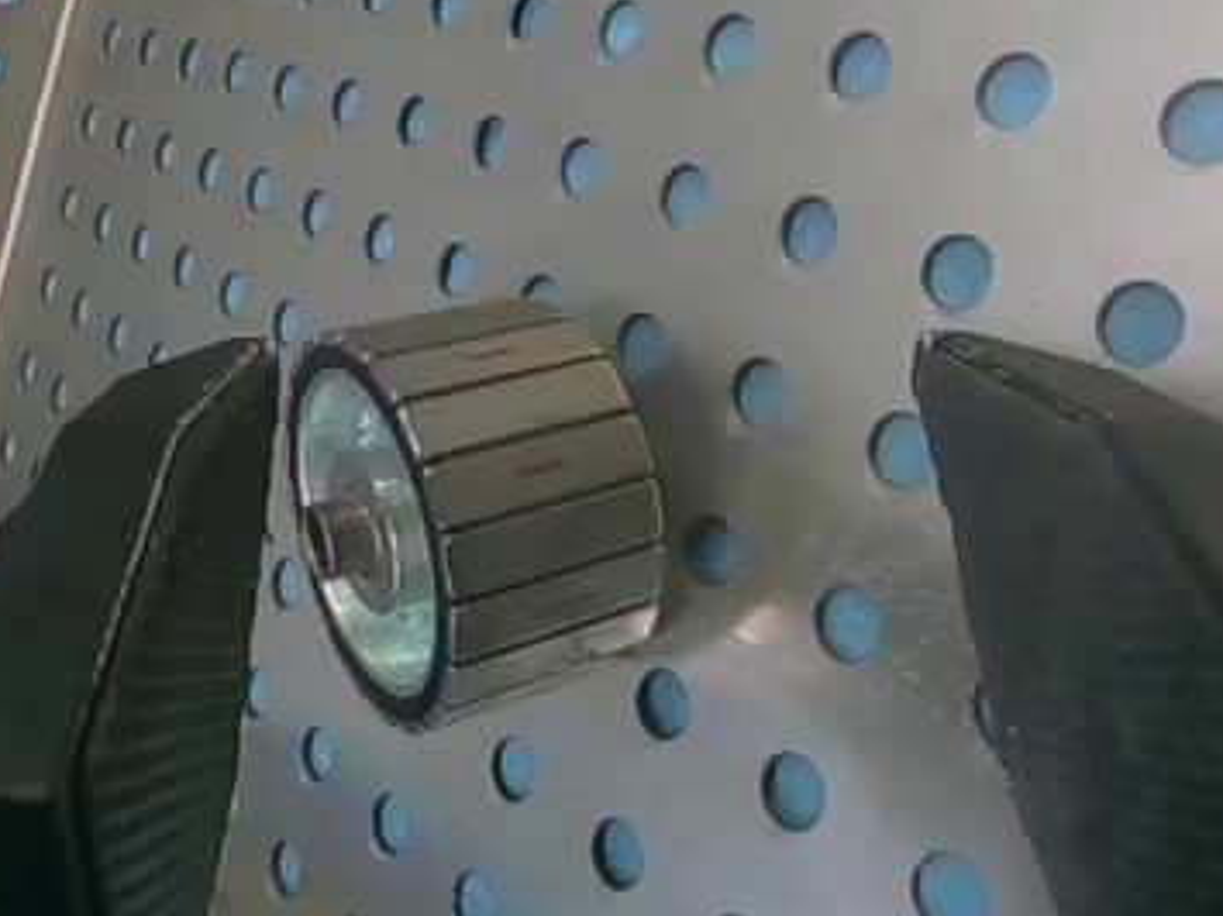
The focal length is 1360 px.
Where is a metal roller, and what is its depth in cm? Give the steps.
Position in the image: (470, 456)
Edge pixels: (437, 314), (517, 691)
Apparent size = sqrt((517 - 437)**2 + (691 - 314)**2) = 385 px
Real size ~ 3.2 cm
Depth = focal length * real size / apparent size = 1360 * 3.2 / 385 = 11.3 cm
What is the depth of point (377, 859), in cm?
15.0
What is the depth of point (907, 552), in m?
0.108
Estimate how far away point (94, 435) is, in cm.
8.7
